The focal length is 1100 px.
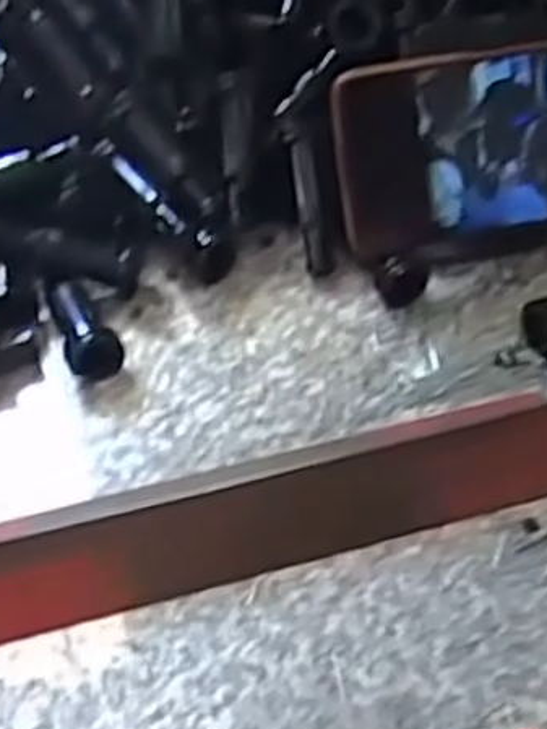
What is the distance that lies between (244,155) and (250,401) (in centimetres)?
11.6

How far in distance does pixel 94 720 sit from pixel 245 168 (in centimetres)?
24.9

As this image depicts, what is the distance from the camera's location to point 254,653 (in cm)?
38.3

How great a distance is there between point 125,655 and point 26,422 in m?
0.235

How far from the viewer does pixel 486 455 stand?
43.2cm

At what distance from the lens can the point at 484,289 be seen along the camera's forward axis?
19.65 inches

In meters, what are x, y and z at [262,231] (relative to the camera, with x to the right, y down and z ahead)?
(-0.004, -0.062, 0.522)

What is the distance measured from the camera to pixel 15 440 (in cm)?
59.2

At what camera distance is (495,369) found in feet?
1.525

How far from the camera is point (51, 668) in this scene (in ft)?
1.256

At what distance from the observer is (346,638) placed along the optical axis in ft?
1.266

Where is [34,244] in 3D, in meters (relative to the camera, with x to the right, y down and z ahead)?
(-0.099, -0.050, 0.476)

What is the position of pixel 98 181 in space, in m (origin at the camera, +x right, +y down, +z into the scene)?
(-0.077, -0.081, 0.506)

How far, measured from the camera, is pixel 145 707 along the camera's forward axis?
37.1 cm

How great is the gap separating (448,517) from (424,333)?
0.094 meters

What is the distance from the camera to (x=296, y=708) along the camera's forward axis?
14.57 inches

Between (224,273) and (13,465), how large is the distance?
171 mm
